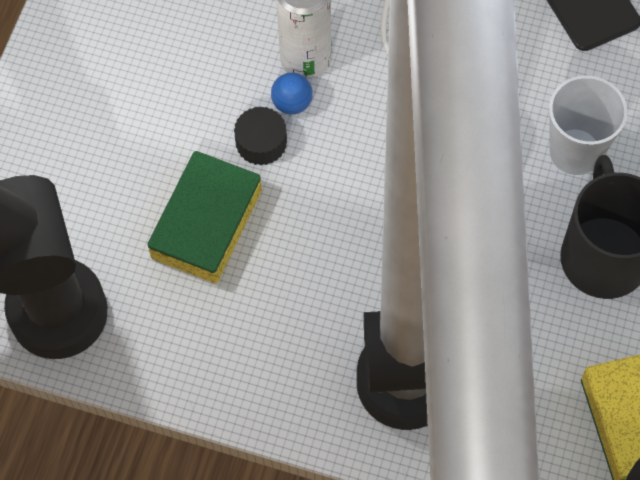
The sponge @ (205, 217) lies at a distance from the cap @ (260, 135) of about 11 cm.
Looking through the camera, the mug @ (608, 230) is about 158 cm away.
The camera is separated from the sponge @ (205, 217) by 155 cm.
From the camera, the spot at (140, 473) is more distant than the spot at (619, 26) by 71 cm.
The distance between the lens and the ball @ (291, 93) is 160 cm.
The spot at (619, 26) lies at a distance from the spot at (608, 243) of about 25 cm.
Looking through the camera, the cap @ (260, 135) is about 160 cm away.
The estimated depth of the spot at (581, 114) from the camera is 160 cm.
